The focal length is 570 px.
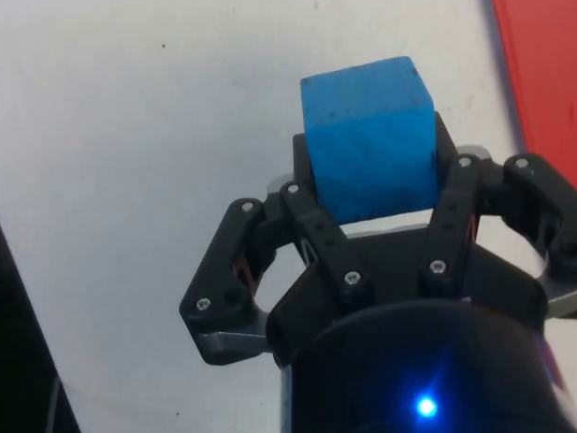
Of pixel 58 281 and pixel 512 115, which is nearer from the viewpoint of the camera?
pixel 512 115

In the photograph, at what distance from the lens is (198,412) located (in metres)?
0.64

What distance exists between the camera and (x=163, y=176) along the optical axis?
18.89 inches

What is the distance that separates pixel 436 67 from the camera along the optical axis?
1.366 feet

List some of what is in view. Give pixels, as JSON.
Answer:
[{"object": "large blue cube block", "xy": [367, 148]}]

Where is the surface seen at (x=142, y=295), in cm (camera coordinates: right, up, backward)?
(-14.1, -7.7, -55.3)

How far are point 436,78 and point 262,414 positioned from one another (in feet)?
1.35

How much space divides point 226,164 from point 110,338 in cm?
24.3

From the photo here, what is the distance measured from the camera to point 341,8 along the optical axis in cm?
39.9

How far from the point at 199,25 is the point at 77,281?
0.28 m

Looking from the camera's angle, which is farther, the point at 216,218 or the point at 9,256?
the point at 9,256

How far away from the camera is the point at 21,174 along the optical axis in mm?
489

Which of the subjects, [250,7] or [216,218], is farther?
[216,218]

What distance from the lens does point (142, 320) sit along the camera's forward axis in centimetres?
56.9

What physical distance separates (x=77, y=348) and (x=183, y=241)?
0.619ft

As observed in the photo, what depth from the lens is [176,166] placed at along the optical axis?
0.47 m

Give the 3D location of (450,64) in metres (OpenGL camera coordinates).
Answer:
(0.117, 0.110, -0.414)

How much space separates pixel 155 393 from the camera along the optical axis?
626 mm
